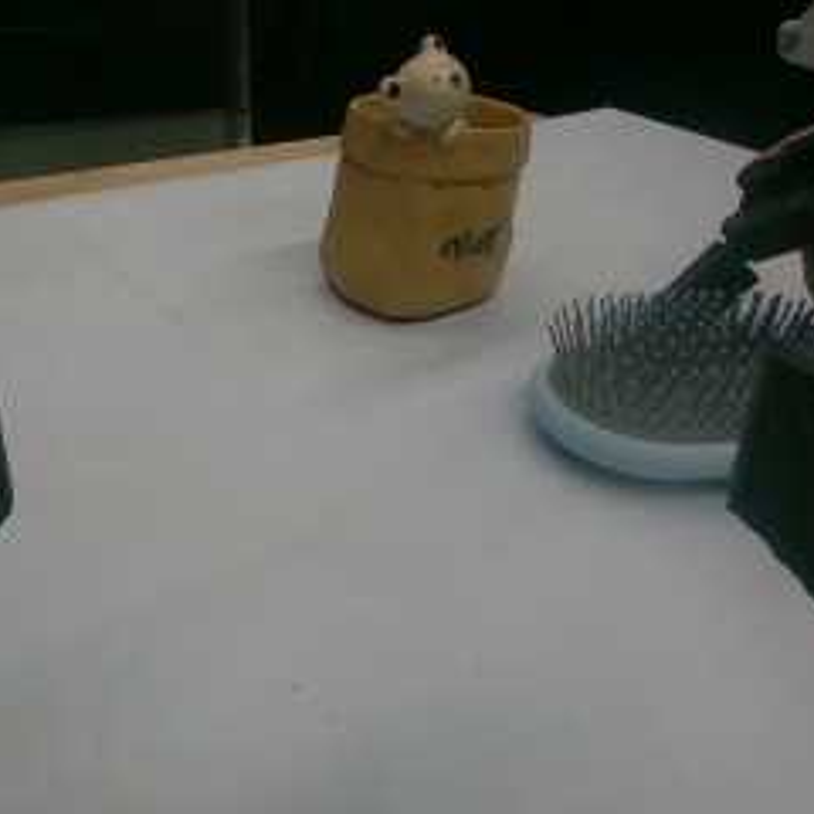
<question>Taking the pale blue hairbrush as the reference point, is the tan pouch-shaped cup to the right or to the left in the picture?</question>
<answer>Left</answer>
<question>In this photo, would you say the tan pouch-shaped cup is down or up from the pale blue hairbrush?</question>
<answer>Up</answer>
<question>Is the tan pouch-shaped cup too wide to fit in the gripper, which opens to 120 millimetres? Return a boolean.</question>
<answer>False</answer>
